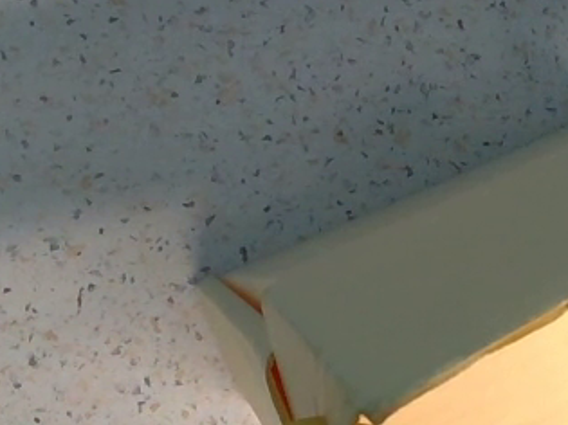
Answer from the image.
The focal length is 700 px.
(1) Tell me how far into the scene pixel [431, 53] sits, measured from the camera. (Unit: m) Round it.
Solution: Pixel [431, 53] has a depth from the camera of 0.23 m.
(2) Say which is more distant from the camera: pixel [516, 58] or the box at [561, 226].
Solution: Comparing how far pixel [516, 58] and the box at [561, 226] are from the camera, the farther is pixel [516, 58].
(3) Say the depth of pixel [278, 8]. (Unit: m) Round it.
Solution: In this image, the depth of pixel [278, 8] is roughly 0.22 m.
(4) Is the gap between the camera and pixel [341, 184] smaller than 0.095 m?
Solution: no
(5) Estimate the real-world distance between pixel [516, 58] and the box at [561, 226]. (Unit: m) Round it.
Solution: Pixel [516, 58] and the box at [561, 226] sit about 0.14 m from each other.
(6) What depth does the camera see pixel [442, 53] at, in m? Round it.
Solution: Pixel [442, 53] appears at a camera distance of 0.23 m.
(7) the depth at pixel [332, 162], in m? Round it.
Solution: Measured from the camera, pixel [332, 162] is 0.22 m away.
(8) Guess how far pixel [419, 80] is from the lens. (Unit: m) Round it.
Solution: From the viewpoint of this photo, pixel [419, 80] is 0.23 m away.
